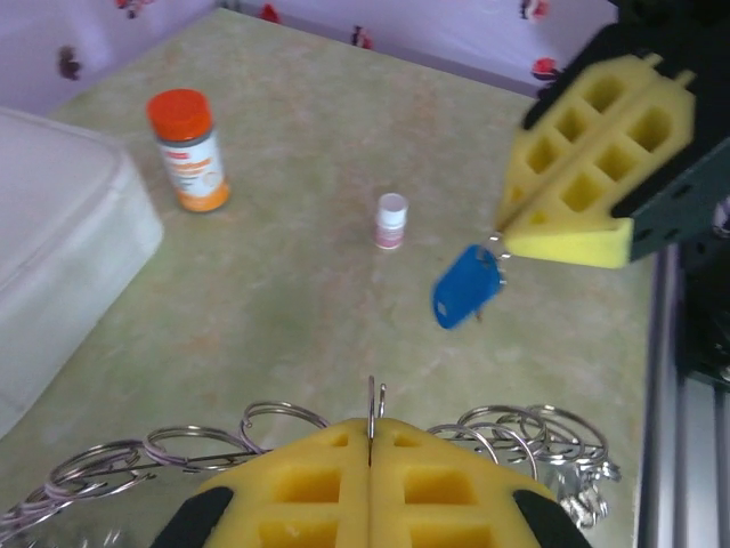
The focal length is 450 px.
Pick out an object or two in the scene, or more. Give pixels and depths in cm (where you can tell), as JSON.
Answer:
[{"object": "keyring", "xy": [195, 443]}, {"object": "blue key", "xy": [467, 289], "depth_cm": 17.0}, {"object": "small white vial", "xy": [390, 220], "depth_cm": 41.1}]

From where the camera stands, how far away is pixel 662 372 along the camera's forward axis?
0.380 metres

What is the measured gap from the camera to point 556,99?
141mm

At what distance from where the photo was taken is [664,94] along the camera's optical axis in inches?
4.72

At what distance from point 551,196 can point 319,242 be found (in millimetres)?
321

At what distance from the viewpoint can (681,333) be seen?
403 millimetres

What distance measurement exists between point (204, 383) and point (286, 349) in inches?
2.68

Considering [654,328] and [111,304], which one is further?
[654,328]

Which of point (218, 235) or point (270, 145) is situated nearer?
point (218, 235)

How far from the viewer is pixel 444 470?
7.1 centimetres

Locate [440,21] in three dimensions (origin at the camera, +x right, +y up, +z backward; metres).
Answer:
(0.113, 0.375, -0.662)

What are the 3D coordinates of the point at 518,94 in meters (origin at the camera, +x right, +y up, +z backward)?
(0.230, 0.269, -0.668)

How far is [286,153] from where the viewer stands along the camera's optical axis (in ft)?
1.713

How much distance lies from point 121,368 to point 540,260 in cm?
38.9

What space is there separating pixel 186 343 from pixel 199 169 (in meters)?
0.158

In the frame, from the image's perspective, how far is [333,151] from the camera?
52.9 centimetres

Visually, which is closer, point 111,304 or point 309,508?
point 309,508

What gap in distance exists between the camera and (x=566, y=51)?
61.8 cm
